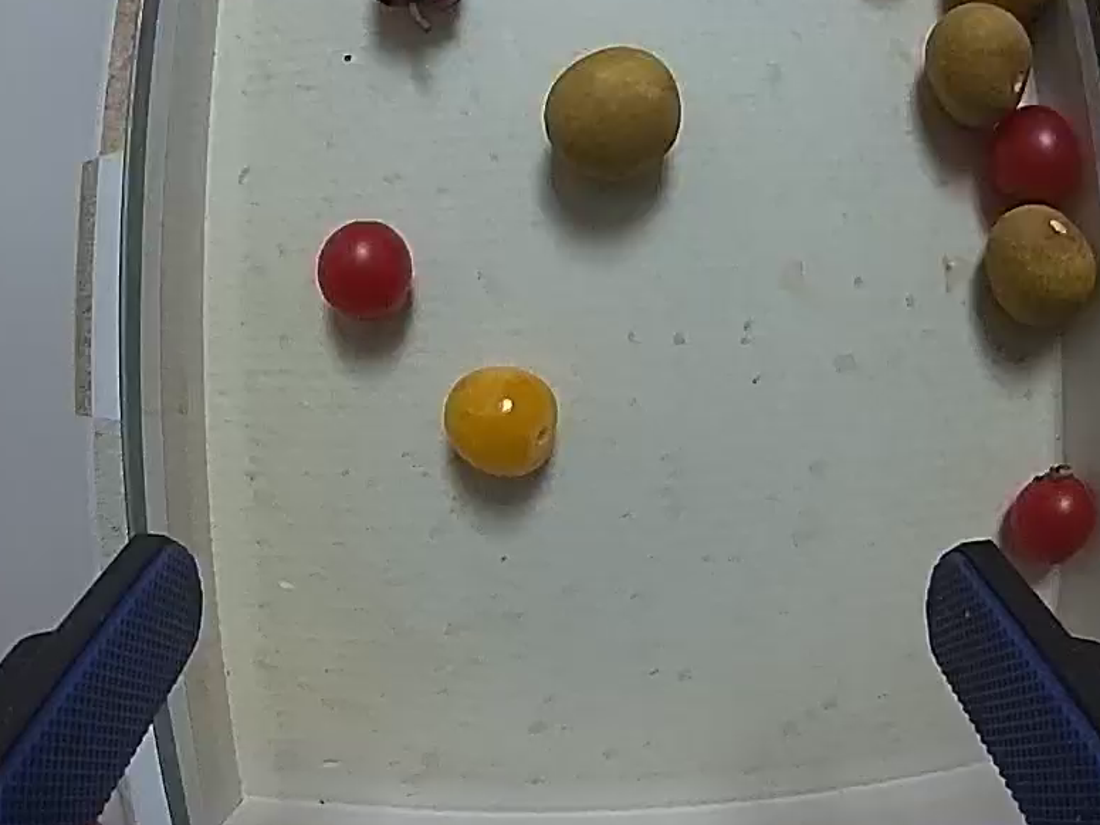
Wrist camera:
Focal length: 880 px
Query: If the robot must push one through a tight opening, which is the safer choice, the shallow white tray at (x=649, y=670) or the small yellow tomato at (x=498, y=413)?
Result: The small yellow tomato.
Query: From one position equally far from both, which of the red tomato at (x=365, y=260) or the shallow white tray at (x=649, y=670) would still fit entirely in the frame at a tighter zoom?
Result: The red tomato.
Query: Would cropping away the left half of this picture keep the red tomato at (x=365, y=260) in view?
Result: No.
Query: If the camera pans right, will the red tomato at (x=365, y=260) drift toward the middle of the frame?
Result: No.
